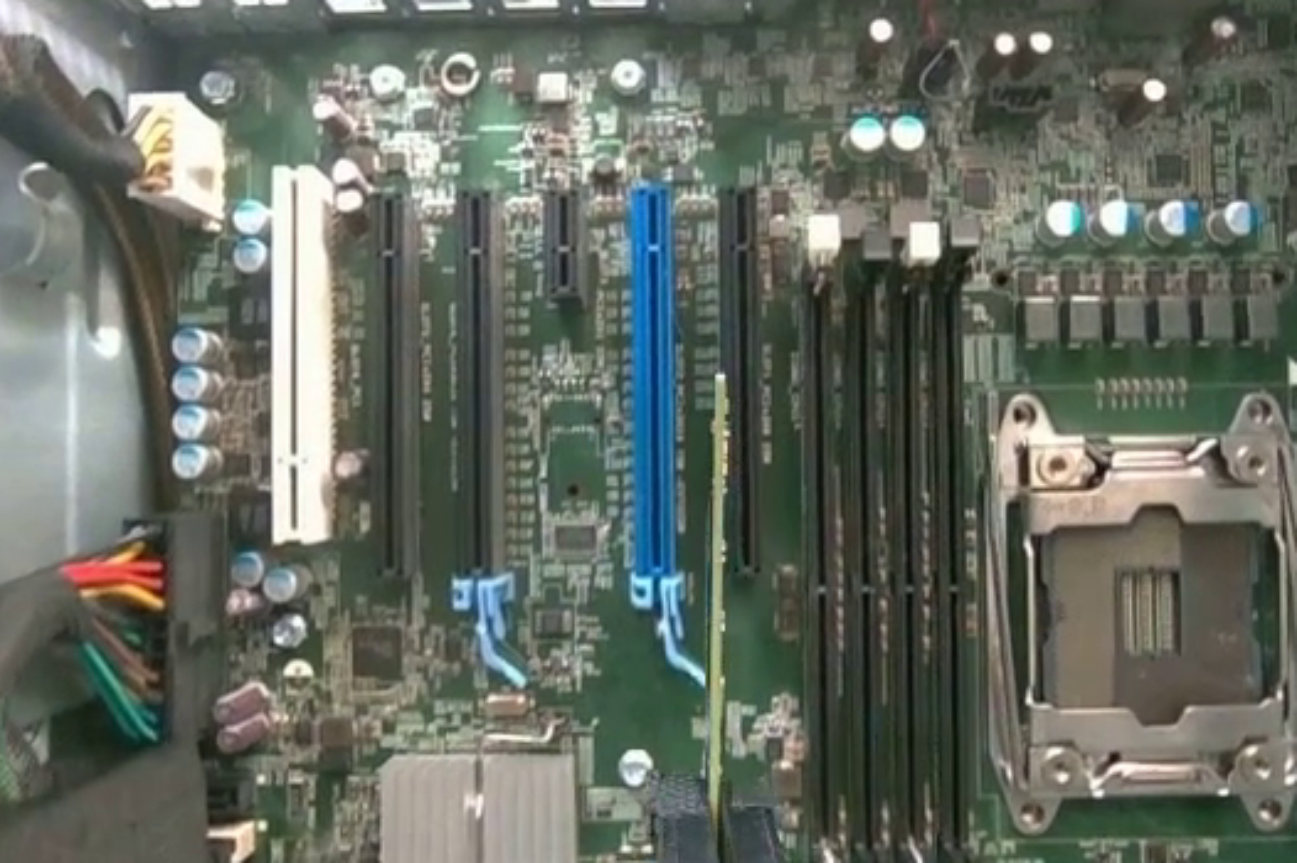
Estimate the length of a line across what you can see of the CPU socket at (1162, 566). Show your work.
Physical size ≈ 8.3 cm
Edge pixels: (1161, 438), (1165, 796)
Size in the image = √((1165 - 1161)² + (796 - 438)²) = 358 px
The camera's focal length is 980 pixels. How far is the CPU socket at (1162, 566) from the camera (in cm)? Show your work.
Depth = focal length · physical size / size in the image = 980 · 8.3 / 358 = 22.7 cm
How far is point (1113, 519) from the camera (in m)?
0.222
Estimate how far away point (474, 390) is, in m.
0.225
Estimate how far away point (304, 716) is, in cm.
23.2
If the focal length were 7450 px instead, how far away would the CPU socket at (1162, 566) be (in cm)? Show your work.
Depth = focal length · physical size / size in the image = 7450 · 8.3 / 358 = 172.7 cm
